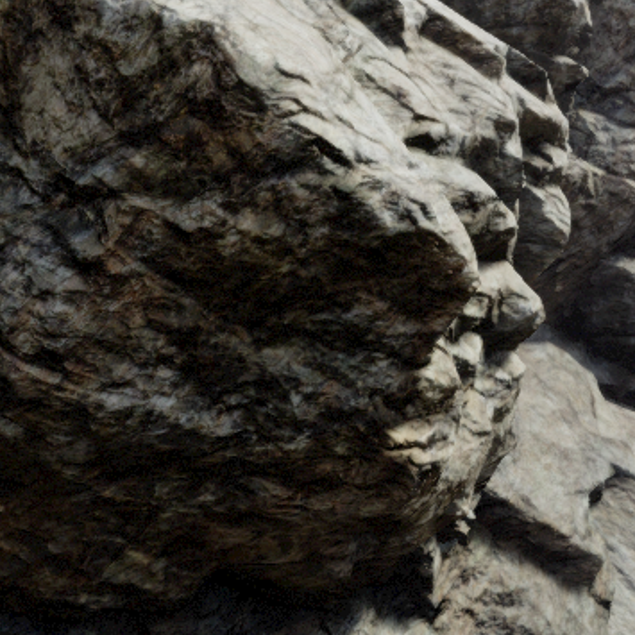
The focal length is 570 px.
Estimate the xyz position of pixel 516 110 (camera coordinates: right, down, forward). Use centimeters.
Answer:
(156, -170, 486)

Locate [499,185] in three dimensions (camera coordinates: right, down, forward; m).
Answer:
(1.31, -1.00, 4.45)

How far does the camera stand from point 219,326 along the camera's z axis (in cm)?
256

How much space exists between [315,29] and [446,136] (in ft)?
3.63

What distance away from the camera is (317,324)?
2.76 m

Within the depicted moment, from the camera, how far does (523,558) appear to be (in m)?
5.56

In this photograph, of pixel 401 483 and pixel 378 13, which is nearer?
pixel 401 483

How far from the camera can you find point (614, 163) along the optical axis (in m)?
7.59

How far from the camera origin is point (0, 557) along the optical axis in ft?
9.91

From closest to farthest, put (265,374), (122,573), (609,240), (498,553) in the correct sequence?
(265,374), (122,573), (498,553), (609,240)

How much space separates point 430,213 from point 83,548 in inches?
98.9

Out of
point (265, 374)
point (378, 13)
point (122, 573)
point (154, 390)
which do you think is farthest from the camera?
point (378, 13)

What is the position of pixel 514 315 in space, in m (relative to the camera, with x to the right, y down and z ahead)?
(1.40, -0.03, 4.51)

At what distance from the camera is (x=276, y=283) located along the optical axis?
2.51m

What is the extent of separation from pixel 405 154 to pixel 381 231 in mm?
651

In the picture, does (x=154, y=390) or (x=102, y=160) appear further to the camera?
(x=154, y=390)

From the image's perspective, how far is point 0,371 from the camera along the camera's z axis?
2.33 m

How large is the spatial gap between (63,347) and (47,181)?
78 centimetres

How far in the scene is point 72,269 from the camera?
2.32 meters

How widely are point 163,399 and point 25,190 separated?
1.16 metres

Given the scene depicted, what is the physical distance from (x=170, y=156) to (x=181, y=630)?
2.96 metres

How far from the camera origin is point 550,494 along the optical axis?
5832 mm

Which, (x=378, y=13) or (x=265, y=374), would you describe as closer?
(x=265, y=374)
